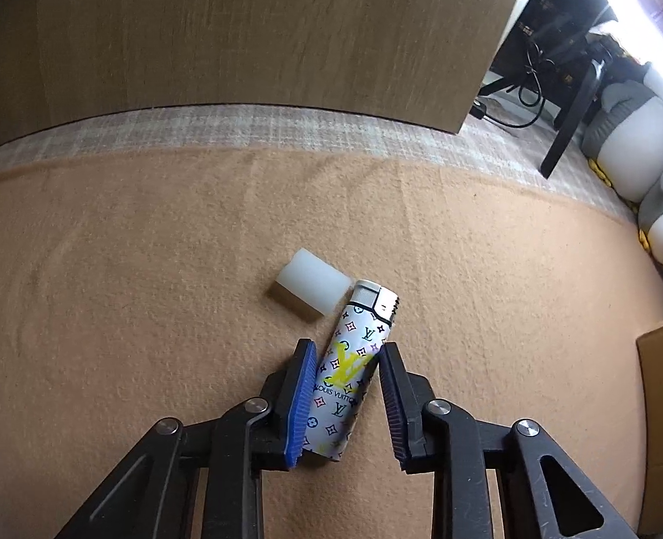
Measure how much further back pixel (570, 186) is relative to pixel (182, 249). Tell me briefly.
Pixel (570, 186) is more remote from the camera than pixel (182, 249) by 133 millimetres.

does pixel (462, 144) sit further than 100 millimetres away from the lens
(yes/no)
Yes

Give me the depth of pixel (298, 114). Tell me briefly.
The camera sees pixel (298, 114) at a depth of 227 millimetres.

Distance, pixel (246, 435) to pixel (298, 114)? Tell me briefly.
The segment joining pixel (246, 435) and pixel (298, 114) has a length of 238 millimetres.

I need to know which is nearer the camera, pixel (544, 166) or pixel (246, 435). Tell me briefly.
Out of pixel (544, 166) and pixel (246, 435), closest to the camera is pixel (246, 435).

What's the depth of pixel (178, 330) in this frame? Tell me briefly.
The distance between the lens and pixel (178, 330) is 136 millimetres.

